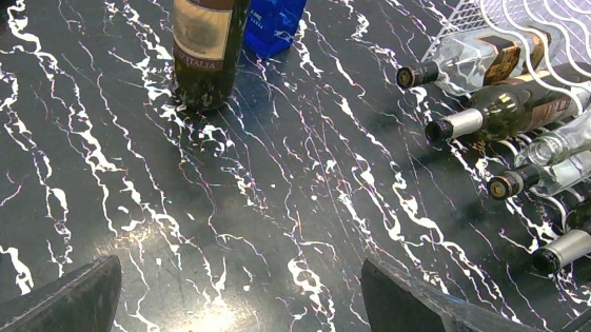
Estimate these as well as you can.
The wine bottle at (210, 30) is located 31 centimetres from the end effector's fingertips.
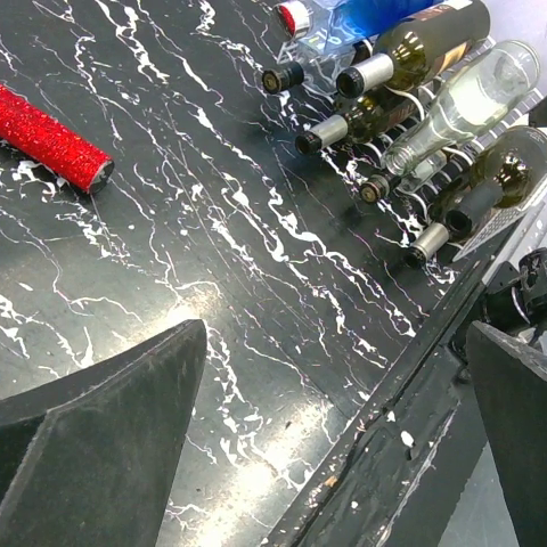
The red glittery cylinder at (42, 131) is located 38 centimetres from the end effector's fingertips.
